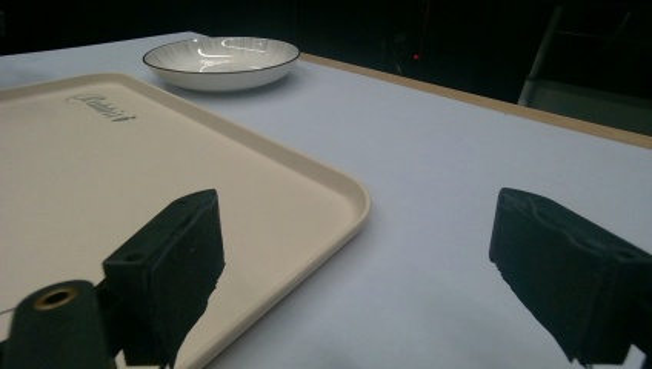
Q: Can you tell how far the spot at <571, 169> is from the camera? [centimeters] Leave out the unit.
A: 25.9
Q: I'd like to know which is nearer the camera: the spot at <31, 129> or the tray at pixel <99, 177>.
A: tray at pixel <99, 177>
Q: Tell me the distance from the viewpoint to the spot at <437, 259>. [centimeters] Leave out the unit.
A: 17.9
Q: What's the camera depth reading for the spot at <434, 162>? [centimeters] Leave out the unit.
A: 26.3
Q: Between the spot at <180, 49> and the spot at <465, 113>, which is further from where the shot was taken?
A: spot at <180, 49>
Q: How far is the spot at <42, 183> from me, looking through this camera? [centimeters] Leave out the unit.
A: 21.9
